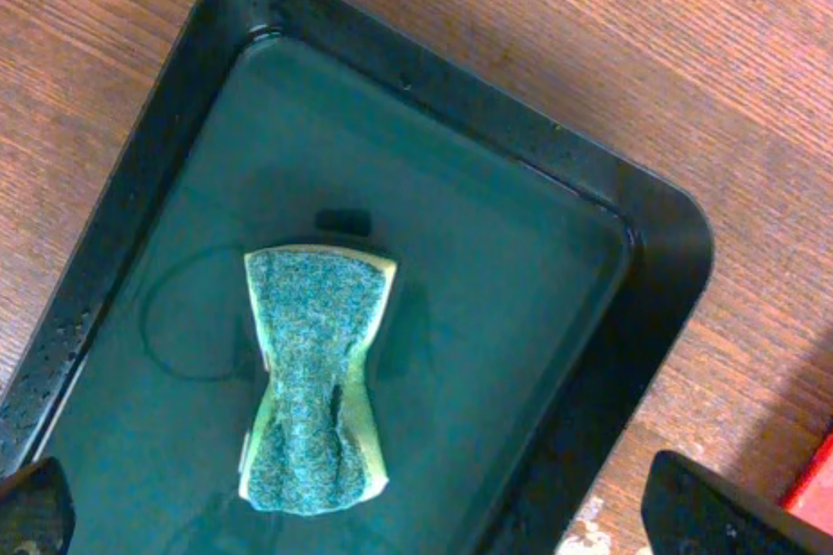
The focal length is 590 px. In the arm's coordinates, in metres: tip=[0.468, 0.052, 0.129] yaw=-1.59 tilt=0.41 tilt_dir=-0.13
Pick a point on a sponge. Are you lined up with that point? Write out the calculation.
Sponge: pixel (318, 286)
Spot straight below the gripper: (345, 362)
Offset right in the picture ≈ -0.010 m
Offset up in the picture ≈ 0.027 m
Picture right, in the arm's axes = (cos(yaw), sin(yaw)) = (cos(-1.59), sin(-1.59)) = (-0.019, -1.000)
Picture up, in the arm's axes = (-sin(yaw), cos(yaw)) = (1.000, -0.019)
Move = offset right × picture right + offset up × picture up = -0.010 × (-0.019, -1.000) + 0.027 × (1.000, -0.019) = (0.027, 0.009) m
Goal = tip + move = (0.468, 0.052) + (0.027, 0.009) = (0.495, 0.061) m
Length of the move = √(0.027² + 0.009²) = 0.028 m
Lined up (within 0.02 m)? 0.028 ≥ 0.02, so no
